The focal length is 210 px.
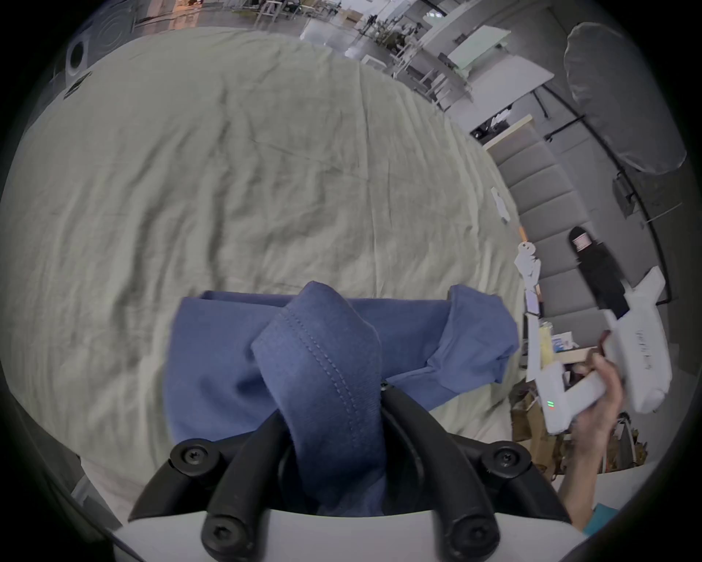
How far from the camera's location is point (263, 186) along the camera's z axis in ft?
0.628

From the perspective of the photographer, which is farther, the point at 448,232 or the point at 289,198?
the point at 448,232

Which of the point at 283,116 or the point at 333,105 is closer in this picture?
the point at 283,116

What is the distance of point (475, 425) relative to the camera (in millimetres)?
261

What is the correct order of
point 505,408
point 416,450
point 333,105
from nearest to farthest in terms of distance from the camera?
point 416,450 → point 333,105 → point 505,408

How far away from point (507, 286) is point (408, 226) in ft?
1.193

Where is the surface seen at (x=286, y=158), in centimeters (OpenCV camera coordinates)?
(-7.7, -14.7, 21.5)

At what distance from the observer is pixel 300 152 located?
8.96 inches

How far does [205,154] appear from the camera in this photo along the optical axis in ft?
0.540

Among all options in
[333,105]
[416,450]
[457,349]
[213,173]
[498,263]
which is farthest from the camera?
[498,263]

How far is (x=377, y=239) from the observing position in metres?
0.249

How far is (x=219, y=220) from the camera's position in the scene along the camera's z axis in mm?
162

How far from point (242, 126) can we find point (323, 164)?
0.123 metres

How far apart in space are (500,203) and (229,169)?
80.5cm

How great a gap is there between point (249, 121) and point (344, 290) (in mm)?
257

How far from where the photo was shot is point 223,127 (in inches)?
7.14

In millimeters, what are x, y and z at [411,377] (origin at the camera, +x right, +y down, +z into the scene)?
(64, 101, 201)

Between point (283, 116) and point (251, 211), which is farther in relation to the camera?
point (283, 116)

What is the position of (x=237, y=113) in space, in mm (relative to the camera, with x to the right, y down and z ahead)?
(-156, -231, 195)

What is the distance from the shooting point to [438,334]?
233mm

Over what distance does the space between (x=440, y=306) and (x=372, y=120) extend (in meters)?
0.381

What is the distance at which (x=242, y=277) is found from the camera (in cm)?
16.2

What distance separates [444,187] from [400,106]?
314 mm
